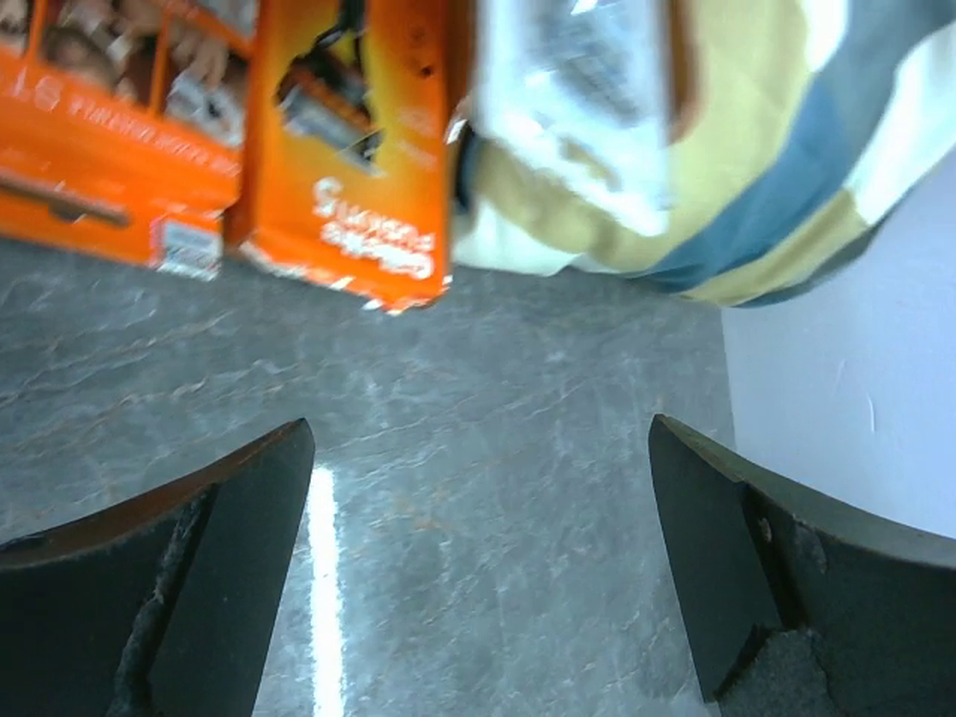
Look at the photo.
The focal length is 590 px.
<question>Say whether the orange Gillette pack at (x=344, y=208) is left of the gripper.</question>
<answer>yes</answer>
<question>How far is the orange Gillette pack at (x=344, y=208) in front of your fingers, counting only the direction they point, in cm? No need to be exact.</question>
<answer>13 cm</answer>
